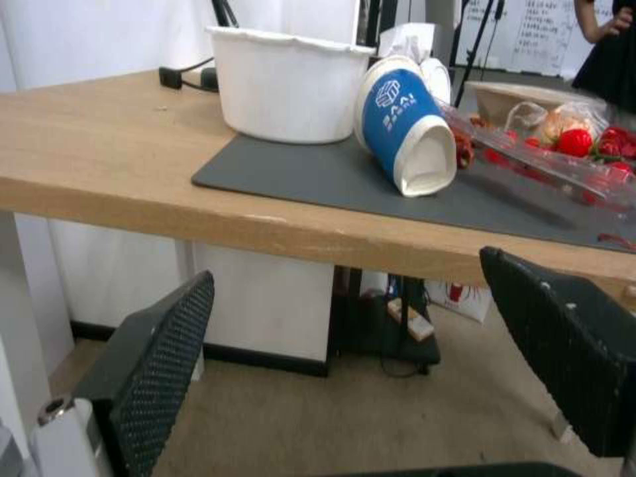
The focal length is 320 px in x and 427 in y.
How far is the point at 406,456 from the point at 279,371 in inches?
17.75

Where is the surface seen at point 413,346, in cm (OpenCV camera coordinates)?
(34.6, 27.6, 116.6)

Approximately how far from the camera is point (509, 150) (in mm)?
307

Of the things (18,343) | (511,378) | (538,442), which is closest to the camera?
(18,343)

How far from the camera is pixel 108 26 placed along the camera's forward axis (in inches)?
31.05

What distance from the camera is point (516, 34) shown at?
2243 mm

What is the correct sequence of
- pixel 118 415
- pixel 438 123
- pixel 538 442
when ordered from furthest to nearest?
1. pixel 538 442
2. pixel 438 123
3. pixel 118 415

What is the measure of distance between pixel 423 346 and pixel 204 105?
97.2 cm

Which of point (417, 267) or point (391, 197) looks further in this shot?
point (391, 197)

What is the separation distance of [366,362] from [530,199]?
93.6 cm

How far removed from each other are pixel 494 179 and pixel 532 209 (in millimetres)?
68

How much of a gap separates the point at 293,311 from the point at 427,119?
822 millimetres

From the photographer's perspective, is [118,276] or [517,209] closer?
[517,209]

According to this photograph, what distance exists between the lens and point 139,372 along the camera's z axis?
0.241 ft

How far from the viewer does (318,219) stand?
24.2cm

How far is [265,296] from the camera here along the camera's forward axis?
1.025m

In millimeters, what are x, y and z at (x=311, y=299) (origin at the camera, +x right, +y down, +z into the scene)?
(-22, 129, 1020)

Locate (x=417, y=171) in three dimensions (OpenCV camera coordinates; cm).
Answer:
(8.9, -4.9, 28.8)

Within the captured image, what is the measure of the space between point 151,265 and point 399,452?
867 mm

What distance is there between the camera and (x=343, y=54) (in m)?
0.351

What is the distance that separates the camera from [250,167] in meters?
0.307

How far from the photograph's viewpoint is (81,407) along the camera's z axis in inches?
2.47

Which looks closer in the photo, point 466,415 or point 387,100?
point 387,100
